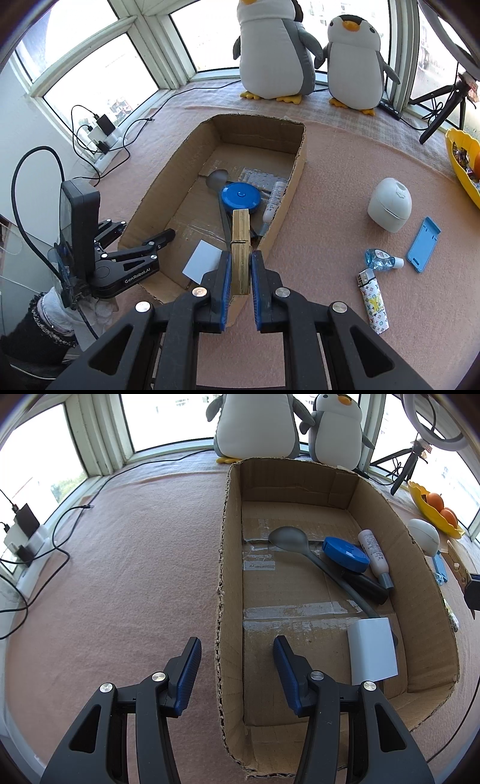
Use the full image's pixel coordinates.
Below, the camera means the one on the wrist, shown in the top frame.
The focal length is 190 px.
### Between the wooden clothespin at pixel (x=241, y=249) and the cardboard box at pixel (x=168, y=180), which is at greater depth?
the cardboard box

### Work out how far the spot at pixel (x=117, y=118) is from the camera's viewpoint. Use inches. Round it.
about 19 inches

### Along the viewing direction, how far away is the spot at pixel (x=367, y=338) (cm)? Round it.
about 4 centimetres

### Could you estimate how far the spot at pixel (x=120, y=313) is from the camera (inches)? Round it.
about 9 inches

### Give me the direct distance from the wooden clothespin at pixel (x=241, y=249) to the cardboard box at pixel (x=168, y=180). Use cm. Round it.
about 18 centimetres

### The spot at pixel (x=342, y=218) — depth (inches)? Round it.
about 8 inches

